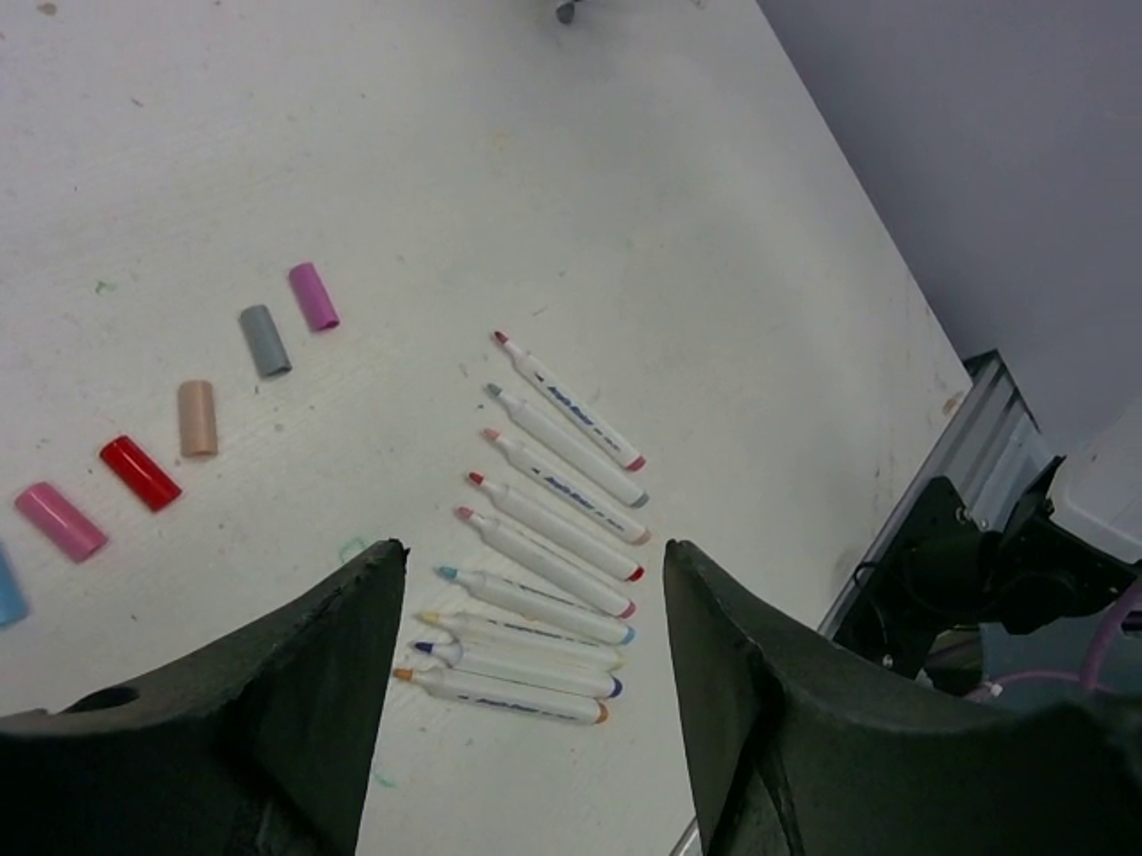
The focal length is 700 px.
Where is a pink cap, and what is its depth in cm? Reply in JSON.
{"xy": [41, 503], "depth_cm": 24.6}
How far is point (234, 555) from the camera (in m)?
0.28
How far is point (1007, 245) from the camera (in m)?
0.63
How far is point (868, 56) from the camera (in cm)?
61.5
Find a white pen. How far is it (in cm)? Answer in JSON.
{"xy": [529, 366], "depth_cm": 37.7}
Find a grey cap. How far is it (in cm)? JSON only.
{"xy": [256, 320], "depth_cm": 30.3}
